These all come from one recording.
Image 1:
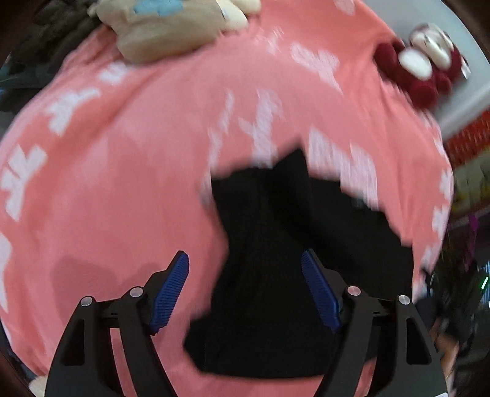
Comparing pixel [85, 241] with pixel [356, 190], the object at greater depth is pixel [356, 190].
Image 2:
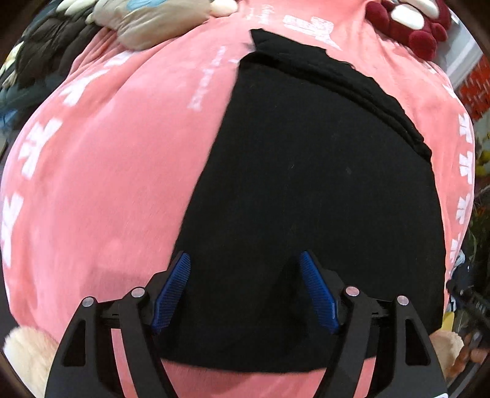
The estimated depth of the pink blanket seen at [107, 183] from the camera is 0.141 m.
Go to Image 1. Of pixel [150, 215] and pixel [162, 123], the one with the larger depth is pixel [162, 123].
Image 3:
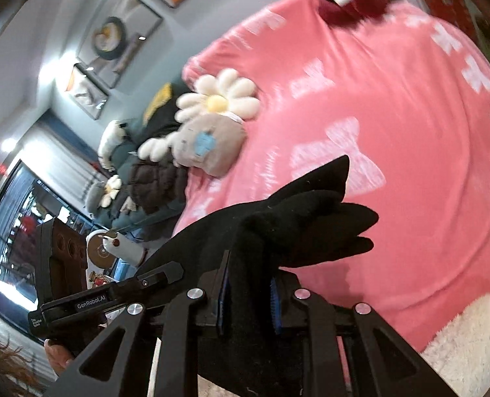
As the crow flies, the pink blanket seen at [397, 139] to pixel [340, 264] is 0.340 m.
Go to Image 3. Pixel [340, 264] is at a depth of 0.315 m.
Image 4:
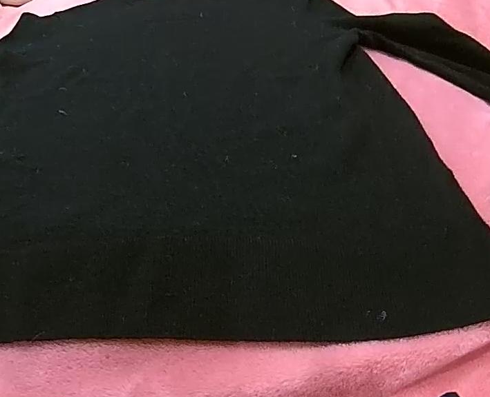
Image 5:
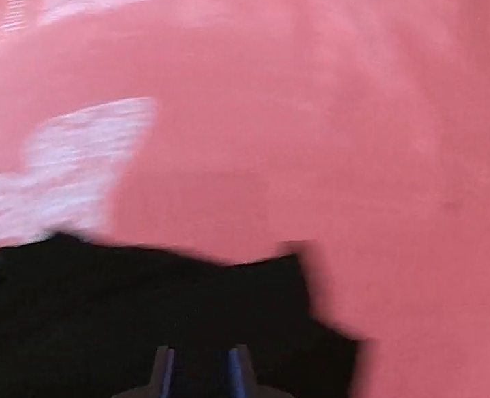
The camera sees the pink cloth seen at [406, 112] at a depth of 0.333 m.
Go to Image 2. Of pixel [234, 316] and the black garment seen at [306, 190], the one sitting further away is the black garment seen at [306, 190].
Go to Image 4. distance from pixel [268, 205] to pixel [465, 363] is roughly 0.136 m
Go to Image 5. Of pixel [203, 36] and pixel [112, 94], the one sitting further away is pixel [203, 36].
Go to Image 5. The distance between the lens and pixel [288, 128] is 0.321 m.
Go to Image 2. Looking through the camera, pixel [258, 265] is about 0.122 m away.
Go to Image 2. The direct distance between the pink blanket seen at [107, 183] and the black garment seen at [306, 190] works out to 0.177 m.
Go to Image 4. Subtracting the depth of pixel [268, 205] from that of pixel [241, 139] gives 0.040 m.
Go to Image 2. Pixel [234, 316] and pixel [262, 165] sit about 0.113 m from each other.
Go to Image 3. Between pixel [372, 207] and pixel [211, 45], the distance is 1.368 m.
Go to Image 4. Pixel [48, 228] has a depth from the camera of 0.226 m.
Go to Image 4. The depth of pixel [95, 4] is 0.520 m.
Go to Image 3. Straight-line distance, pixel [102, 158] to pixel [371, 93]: 2.810 m.
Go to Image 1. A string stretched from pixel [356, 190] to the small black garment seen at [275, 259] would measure 0.217 m.
